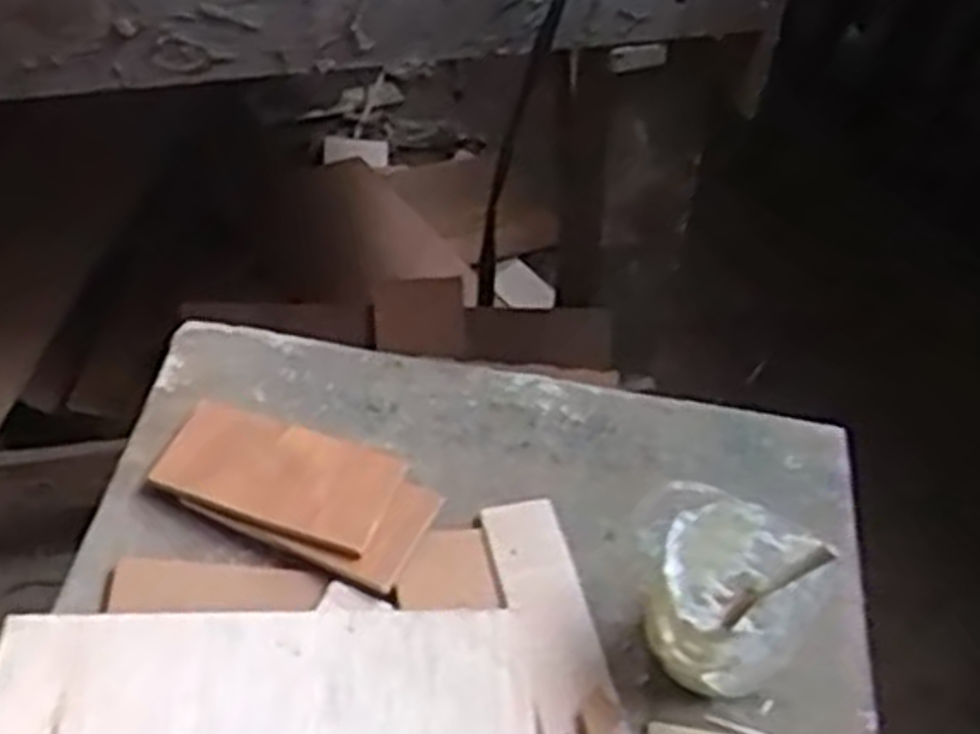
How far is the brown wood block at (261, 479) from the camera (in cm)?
53.4
